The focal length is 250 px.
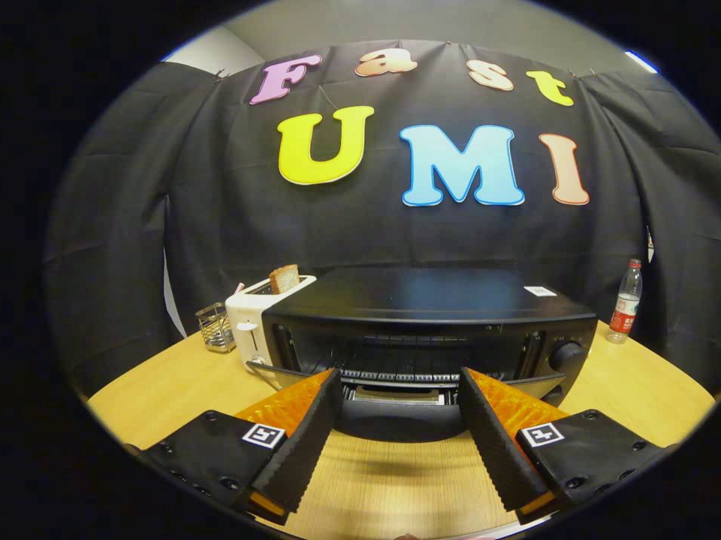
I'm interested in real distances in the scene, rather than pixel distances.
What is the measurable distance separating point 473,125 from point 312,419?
0.826 m

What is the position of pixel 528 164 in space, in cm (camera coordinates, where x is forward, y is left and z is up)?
(54.4, -47.9, 37.6)

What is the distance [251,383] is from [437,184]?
673 millimetres

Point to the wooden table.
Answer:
(165, 390)

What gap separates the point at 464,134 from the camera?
22.58 inches

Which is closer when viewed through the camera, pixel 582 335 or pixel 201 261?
pixel 582 335

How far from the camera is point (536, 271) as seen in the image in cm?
58.3

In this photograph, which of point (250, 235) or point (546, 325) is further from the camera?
point (250, 235)

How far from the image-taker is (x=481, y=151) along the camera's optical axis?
1.862 ft

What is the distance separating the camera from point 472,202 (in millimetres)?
595

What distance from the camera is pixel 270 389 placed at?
1.095ft

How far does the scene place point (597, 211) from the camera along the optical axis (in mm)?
506

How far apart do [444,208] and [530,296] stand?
45.7cm

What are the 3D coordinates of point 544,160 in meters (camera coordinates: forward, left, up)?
(0.529, -0.545, 0.410)

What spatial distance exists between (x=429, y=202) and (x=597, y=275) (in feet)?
2.082

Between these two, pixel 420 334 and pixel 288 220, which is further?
pixel 288 220

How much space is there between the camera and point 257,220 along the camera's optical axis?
0.703 metres

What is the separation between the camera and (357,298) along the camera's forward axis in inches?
9.98
